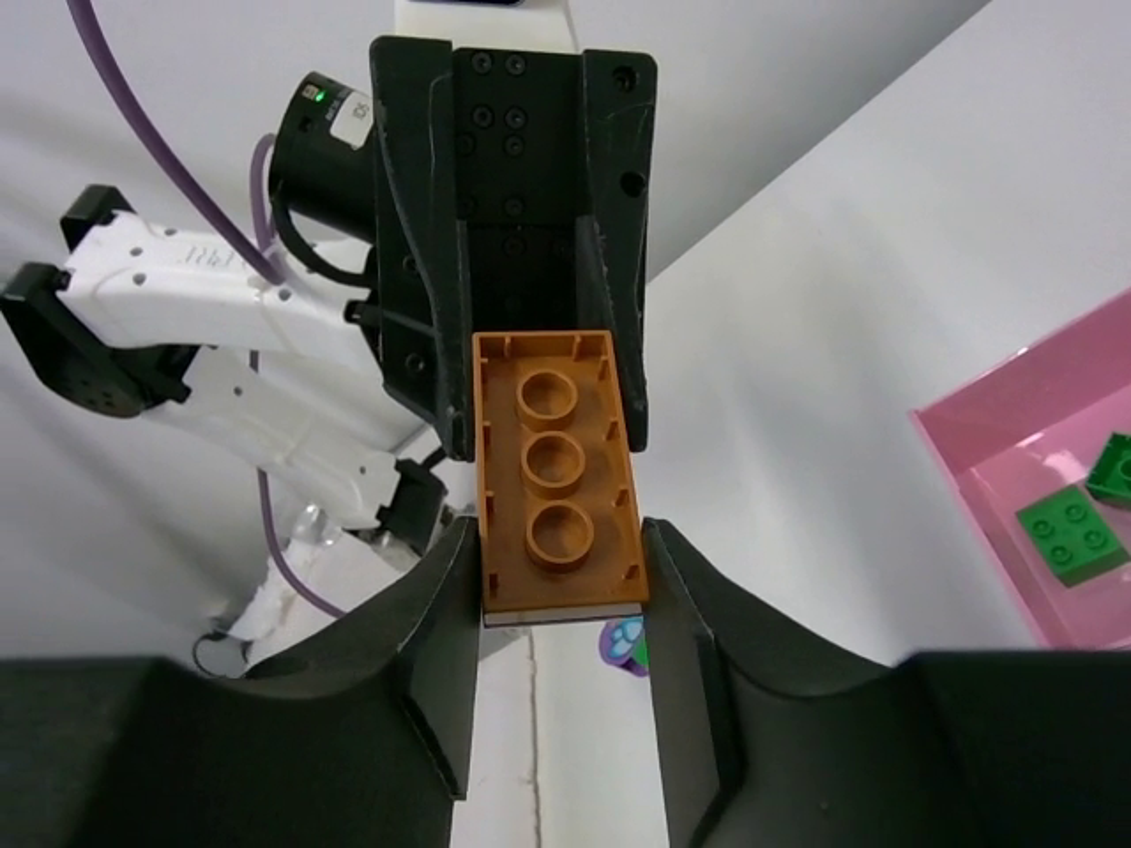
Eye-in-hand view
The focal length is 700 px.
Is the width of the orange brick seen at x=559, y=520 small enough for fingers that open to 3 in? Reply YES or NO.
YES
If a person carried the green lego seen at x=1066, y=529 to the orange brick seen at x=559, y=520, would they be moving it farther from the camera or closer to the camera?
Closer
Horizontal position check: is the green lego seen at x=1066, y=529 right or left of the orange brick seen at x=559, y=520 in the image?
Right
